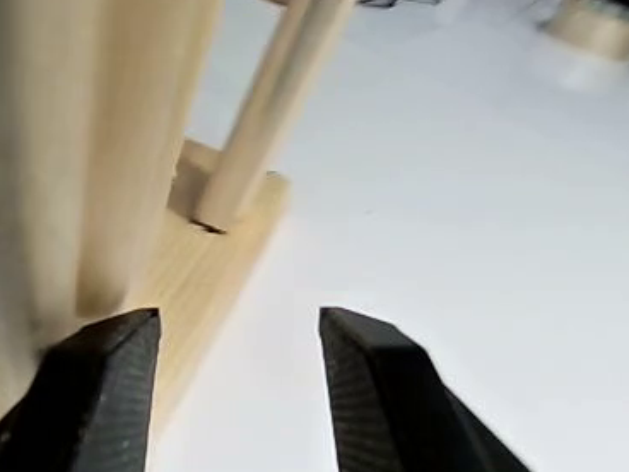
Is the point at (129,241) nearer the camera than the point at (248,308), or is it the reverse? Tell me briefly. the point at (129,241)
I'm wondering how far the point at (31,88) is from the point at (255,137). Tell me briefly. About 17 cm, straight-line.
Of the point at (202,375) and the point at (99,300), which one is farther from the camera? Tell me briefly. The point at (202,375), by depth.
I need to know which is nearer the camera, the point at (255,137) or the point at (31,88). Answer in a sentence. The point at (31,88) is the nearer one.
